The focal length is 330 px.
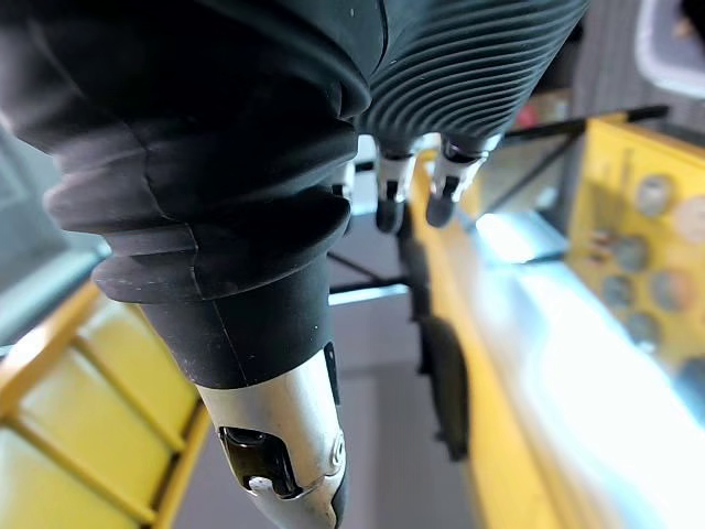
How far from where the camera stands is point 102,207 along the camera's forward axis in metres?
0.06

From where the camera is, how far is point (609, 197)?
2.792ft

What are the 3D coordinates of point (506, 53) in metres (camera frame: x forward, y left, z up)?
(0.087, -0.042, 0.058)

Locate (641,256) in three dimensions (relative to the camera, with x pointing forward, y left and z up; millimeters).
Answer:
(783, -699, 47)

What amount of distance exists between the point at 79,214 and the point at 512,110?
0.12 meters

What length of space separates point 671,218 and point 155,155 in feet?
3.12

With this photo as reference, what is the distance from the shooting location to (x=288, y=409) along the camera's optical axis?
0.276 ft

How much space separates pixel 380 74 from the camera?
0.09 m

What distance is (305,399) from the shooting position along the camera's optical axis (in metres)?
0.09

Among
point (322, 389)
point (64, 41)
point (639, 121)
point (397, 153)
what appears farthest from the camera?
point (639, 121)

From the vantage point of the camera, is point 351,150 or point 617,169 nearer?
point 351,150

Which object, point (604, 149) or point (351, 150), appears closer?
point (351, 150)

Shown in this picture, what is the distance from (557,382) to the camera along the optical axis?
14.64 inches

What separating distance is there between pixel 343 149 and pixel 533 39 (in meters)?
0.06

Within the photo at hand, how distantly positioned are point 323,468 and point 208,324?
0.184 ft

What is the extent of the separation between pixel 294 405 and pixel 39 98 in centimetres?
7.5

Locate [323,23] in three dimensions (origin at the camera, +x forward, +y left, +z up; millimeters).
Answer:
(53, 3, 40)

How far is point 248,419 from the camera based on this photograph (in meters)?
0.08

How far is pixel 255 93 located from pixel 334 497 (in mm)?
109

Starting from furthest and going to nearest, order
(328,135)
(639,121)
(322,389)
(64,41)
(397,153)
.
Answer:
(639,121) > (397,153) > (322,389) > (328,135) > (64,41)

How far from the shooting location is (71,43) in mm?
39

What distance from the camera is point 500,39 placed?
3.24 inches
